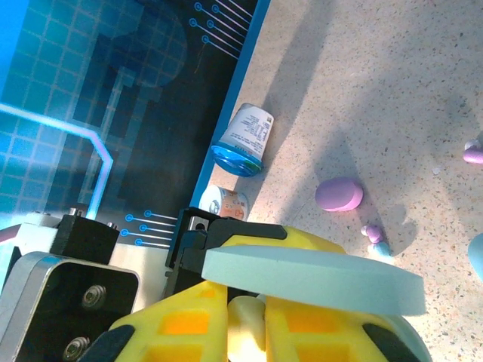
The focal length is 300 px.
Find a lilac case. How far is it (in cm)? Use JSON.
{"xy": [338, 194], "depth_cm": 36.4}
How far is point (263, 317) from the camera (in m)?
0.09
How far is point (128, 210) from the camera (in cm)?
67.2
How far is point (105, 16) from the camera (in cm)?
56.3
